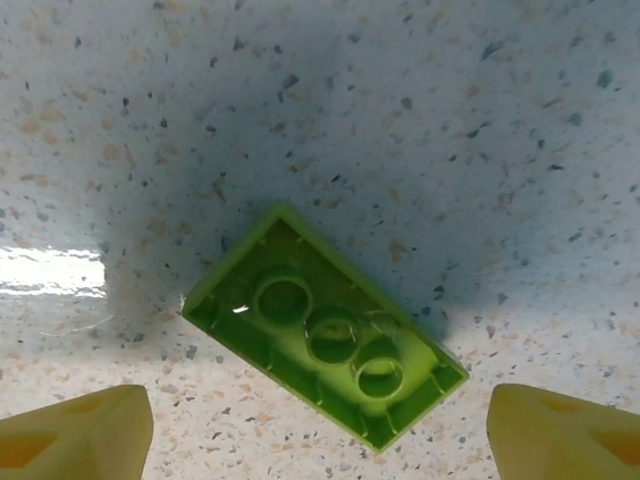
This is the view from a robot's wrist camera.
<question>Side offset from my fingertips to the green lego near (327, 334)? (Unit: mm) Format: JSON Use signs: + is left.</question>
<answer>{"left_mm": -2}</answer>
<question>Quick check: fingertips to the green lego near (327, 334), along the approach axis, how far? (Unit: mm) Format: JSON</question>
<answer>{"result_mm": 16}</answer>
